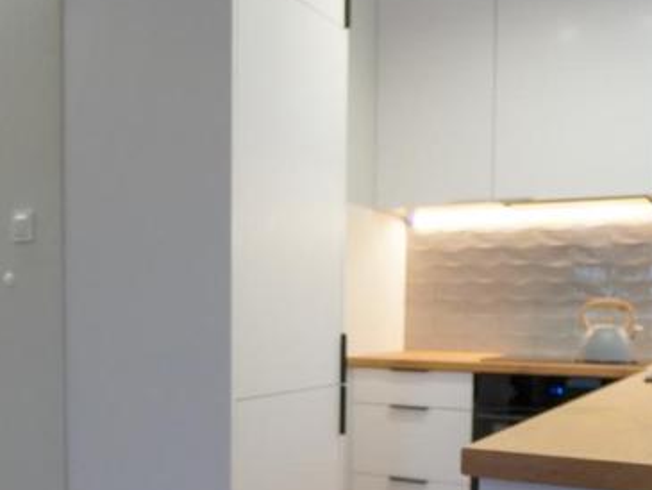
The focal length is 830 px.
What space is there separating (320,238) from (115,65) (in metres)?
0.80

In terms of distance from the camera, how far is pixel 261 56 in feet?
8.02

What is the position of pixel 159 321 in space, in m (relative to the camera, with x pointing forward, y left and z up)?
(2.34, 0.47, -0.22)

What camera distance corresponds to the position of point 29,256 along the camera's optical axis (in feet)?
8.51

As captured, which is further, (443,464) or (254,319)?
(443,464)

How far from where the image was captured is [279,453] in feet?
7.92

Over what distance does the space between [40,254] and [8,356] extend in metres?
0.35

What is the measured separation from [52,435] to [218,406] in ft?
2.04

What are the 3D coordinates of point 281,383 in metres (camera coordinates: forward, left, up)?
(2.44, 0.13, -0.42)

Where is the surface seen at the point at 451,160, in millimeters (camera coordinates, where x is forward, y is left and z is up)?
(3762, -541, 343)

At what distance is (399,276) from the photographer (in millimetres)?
4192

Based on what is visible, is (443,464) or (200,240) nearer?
(200,240)

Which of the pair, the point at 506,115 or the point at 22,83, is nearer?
the point at 22,83

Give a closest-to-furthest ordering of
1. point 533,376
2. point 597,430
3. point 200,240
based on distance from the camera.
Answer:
point 597,430 < point 200,240 < point 533,376

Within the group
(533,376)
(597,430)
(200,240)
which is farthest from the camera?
(533,376)

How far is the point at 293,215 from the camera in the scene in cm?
256

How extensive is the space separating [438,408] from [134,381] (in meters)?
1.49

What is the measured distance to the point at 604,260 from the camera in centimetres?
382

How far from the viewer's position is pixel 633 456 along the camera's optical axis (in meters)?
1.18

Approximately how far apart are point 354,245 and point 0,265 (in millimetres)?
1613

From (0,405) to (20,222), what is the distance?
1.92 feet

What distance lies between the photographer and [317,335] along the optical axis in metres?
2.65

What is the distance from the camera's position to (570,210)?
389 centimetres
